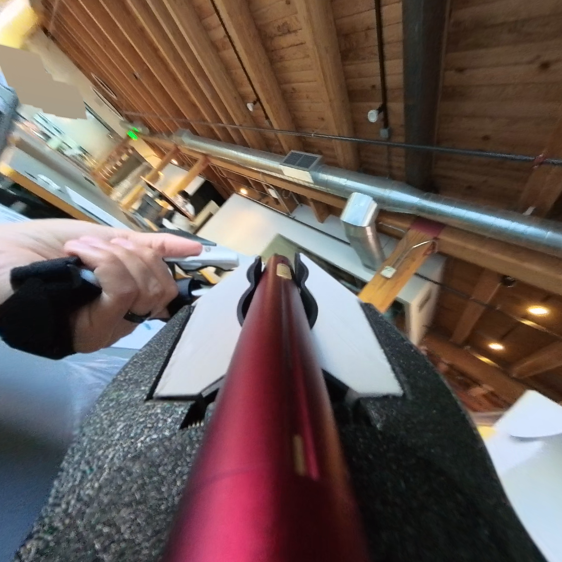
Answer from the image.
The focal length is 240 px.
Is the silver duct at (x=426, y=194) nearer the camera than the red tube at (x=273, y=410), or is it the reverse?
The red tube
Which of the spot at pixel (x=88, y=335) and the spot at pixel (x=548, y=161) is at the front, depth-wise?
The spot at pixel (x=88, y=335)
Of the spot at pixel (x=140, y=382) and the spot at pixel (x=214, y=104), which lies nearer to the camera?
The spot at pixel (x=140, y=382)
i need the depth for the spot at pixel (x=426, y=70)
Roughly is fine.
Approx. 188 centimeters
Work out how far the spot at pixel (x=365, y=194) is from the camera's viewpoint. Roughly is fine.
Approx. 303 centimeters
